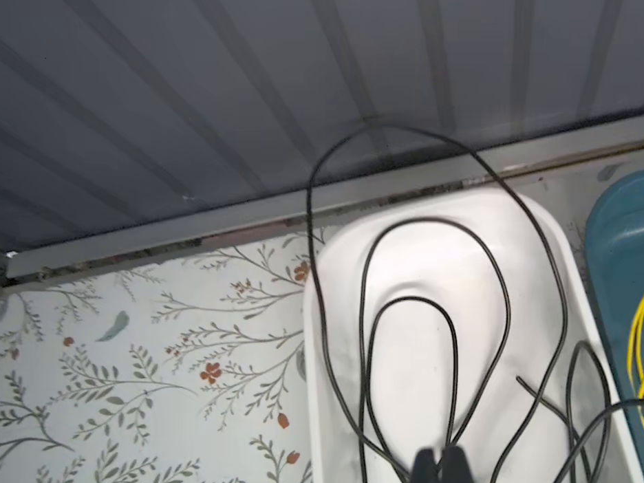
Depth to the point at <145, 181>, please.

~16.2 inches.

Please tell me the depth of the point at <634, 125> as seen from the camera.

~12.9 inches.

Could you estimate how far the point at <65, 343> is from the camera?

~16.8 inches.

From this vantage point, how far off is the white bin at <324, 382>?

~11.3 inches.

